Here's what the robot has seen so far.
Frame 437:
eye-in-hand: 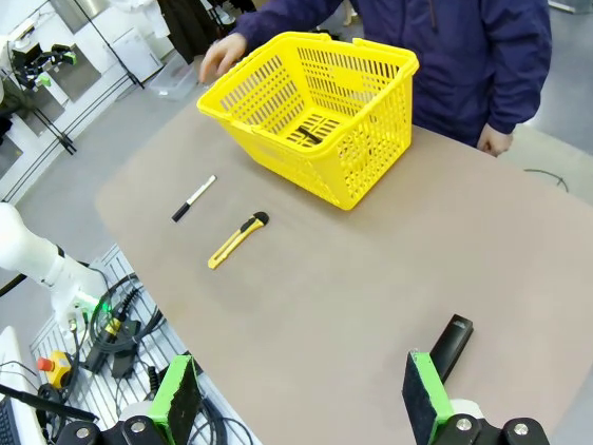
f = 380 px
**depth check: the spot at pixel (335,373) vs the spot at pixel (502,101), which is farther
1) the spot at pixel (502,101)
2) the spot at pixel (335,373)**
1) the spot at pixel (502,101)

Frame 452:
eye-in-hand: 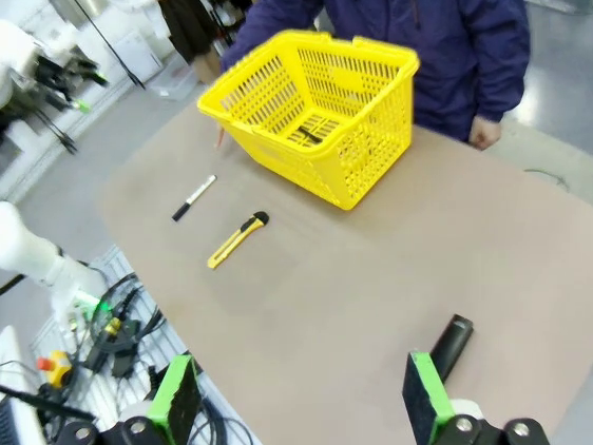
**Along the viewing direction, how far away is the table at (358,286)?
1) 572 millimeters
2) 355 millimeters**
1) 572 millimeters

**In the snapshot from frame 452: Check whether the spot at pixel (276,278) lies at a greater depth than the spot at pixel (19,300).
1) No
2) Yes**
1) No

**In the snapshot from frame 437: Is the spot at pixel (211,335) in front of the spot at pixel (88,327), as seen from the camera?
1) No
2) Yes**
2) Yes

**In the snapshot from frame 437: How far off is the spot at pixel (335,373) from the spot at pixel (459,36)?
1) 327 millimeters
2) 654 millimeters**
2) 654 millimeters

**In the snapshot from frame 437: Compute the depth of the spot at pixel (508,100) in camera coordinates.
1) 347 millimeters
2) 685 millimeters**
2) 685 millimeters

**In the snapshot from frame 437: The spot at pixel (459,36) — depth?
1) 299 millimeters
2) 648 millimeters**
2) 648 millimeters

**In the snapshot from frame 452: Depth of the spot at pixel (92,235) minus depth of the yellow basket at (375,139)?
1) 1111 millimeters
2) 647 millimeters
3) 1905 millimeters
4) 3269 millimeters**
3) 1905 millimeters

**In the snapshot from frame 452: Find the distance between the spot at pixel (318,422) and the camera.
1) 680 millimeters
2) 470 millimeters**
2) 470 millimeters

